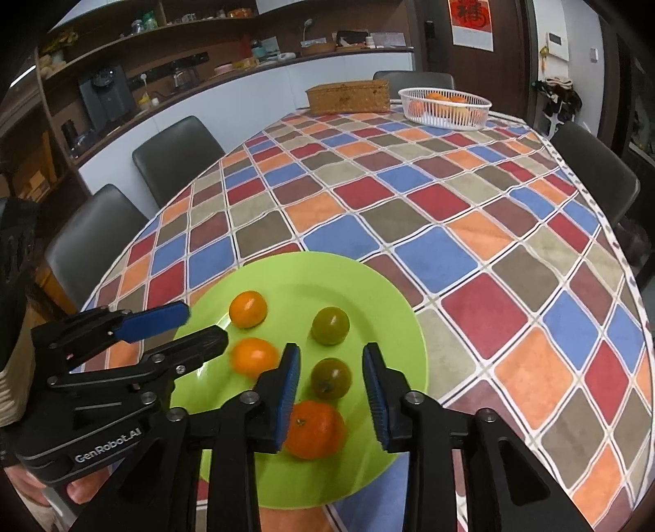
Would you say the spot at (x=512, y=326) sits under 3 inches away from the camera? nope
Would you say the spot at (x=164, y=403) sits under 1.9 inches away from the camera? nope
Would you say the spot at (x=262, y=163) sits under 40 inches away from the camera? yep
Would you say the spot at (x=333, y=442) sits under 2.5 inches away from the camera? nope
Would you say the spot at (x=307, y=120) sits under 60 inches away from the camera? yep
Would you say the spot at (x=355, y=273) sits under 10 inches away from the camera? yep
